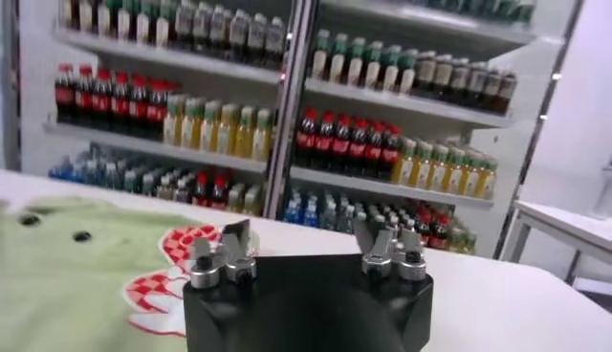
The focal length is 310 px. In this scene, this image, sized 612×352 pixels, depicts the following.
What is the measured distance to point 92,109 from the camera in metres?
1.260

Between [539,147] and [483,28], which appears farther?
[539,147]

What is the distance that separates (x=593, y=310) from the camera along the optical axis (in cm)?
40.8

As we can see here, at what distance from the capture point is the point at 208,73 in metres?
1.524

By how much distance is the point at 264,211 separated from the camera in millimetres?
1254

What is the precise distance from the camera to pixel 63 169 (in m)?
1.303

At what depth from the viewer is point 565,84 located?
186.3 centimetres

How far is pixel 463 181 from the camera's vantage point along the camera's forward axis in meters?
1.325

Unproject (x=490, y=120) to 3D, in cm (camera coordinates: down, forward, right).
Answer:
(-23.9, 129.9, 75.4)

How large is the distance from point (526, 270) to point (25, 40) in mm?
1661

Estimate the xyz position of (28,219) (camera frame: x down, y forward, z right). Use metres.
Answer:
(0.048, 0.354, -0.320)

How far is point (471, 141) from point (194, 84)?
1449 millimetres

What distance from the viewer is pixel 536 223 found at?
1.026m

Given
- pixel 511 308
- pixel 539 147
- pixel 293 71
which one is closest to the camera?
pixel 511 308

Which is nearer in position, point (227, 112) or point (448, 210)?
point (227, 112)

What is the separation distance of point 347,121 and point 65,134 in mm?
1144

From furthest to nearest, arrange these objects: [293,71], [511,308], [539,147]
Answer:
[539,147] → [293,71] → [511,308]

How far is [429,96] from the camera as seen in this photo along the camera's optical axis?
1320 mm

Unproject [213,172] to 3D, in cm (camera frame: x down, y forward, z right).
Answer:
(-2.2, 146.2, -44.8)

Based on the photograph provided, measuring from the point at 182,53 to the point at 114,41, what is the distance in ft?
0.846

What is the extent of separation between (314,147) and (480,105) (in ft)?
2.416

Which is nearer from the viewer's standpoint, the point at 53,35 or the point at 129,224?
the point at 129,224

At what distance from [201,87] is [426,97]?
3.473 feet
